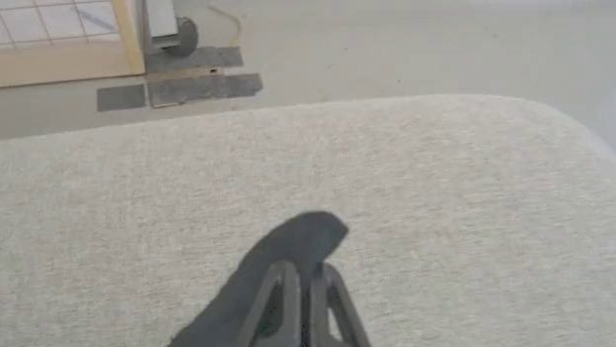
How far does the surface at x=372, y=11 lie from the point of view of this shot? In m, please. around 0.930 meters
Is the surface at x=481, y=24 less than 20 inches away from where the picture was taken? no
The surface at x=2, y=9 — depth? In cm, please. around 64.0 centimeters
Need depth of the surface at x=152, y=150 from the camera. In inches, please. around 9.0 inches
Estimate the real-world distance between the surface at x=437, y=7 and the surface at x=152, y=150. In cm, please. around 83.8 centimeters
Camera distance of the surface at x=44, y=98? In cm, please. around 73.7 centimeters
